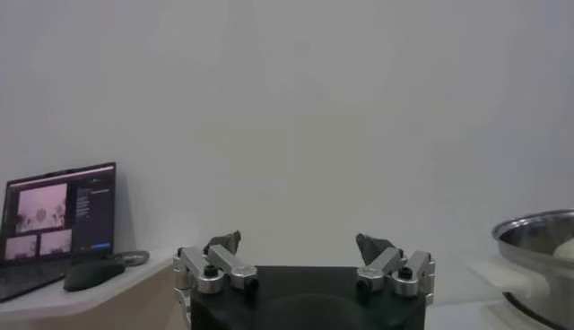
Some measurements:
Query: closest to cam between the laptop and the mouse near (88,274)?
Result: That's the mouse.
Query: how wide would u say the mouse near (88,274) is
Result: Approximately 0.046m.
